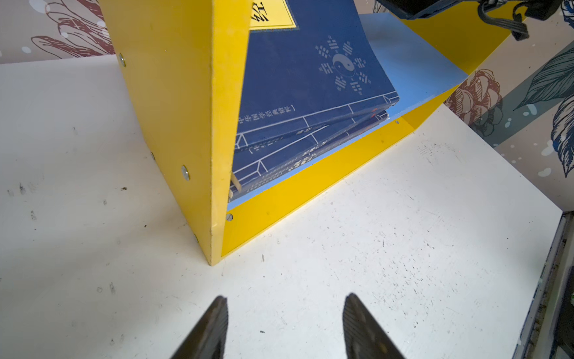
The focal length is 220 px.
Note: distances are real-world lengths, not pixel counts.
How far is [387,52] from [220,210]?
0.36 metres

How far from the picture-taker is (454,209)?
16.91 inches

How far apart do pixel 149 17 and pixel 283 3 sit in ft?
0.43

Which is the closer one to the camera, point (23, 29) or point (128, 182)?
point (128, 182)

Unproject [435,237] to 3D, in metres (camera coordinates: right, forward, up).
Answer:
(0.253, 0.381, -0.092)

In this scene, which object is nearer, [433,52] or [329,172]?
[329,172]

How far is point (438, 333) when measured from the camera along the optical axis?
0.30 metres

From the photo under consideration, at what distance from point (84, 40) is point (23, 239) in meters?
0.32

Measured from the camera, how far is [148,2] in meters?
0.09

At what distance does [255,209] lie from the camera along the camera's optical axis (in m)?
0.30

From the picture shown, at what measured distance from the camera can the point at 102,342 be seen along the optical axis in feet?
0.67

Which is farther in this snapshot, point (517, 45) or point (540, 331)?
point (517, 45)

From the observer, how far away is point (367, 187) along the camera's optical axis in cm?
39.5

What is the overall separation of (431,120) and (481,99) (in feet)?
0.63

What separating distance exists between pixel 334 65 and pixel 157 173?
0.26 meters

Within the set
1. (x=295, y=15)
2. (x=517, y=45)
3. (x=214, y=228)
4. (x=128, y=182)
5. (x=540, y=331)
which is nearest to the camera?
(x=214, y=228)

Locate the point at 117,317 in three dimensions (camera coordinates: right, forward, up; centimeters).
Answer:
(-16.6, 21.6, -12.6)

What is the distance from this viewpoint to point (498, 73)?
58.0 centimetres

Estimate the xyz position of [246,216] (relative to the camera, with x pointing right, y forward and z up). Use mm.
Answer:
(-54, 292, -45)

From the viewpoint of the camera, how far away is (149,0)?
0.09 m

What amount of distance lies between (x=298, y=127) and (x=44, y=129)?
0.35m

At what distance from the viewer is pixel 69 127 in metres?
0.30

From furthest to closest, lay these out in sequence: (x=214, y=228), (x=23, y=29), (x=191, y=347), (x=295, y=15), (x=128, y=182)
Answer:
(x=23, y=29), (x=128, y=182), (x=295, y=15), (x=214, y=228), (x=191, y=347)
